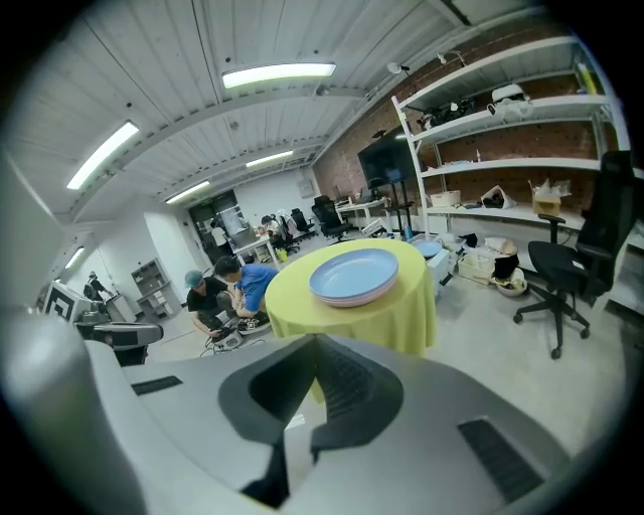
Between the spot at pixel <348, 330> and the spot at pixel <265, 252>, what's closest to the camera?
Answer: The spot at pixel <348, 330>
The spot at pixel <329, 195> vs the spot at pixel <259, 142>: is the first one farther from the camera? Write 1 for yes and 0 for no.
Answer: 1
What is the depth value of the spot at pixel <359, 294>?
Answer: 0.31 m
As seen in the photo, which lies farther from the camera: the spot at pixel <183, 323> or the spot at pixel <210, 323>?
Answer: The spot at pixel <183, 323>
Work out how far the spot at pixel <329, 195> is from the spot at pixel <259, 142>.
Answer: 2.84 m
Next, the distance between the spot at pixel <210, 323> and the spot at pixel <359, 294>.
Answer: 1.97 m
